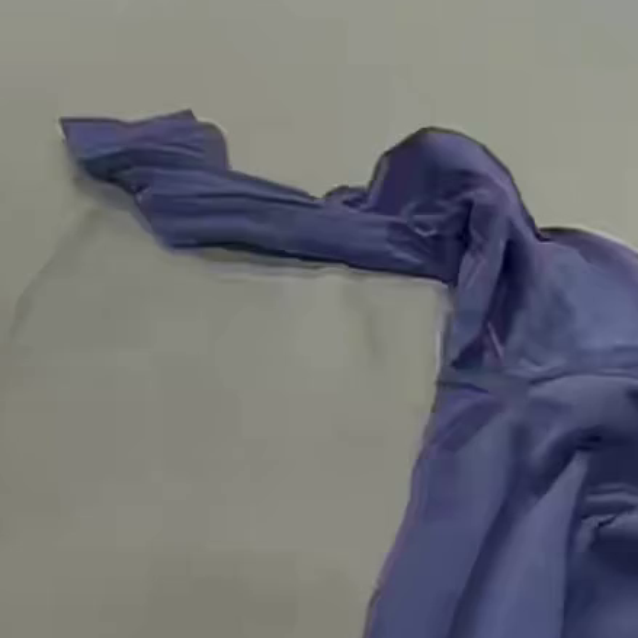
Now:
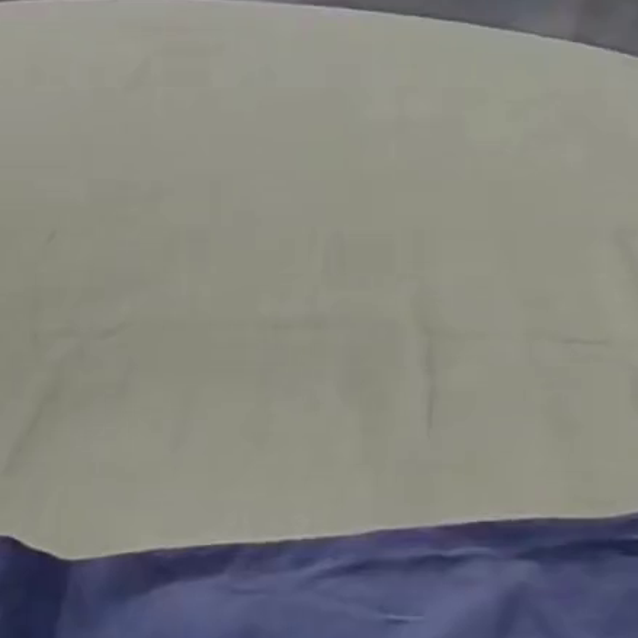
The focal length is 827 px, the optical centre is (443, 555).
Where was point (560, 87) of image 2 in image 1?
[573, 23]
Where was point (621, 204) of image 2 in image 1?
[611, 117]
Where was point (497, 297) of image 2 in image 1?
hidden
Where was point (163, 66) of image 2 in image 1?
out of view
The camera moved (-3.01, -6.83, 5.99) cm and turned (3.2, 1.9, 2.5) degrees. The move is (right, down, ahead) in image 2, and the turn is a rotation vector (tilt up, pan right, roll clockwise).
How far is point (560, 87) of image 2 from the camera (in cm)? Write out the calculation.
Same point in image 1: (573, 23)
Lens distortion: too large to triangulate
Depth: about 79.7 cm
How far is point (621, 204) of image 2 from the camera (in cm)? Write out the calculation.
Same point in image 1: (611, 117)
Lens distortion: too large to triangulate
Depth: about 56.9 cm
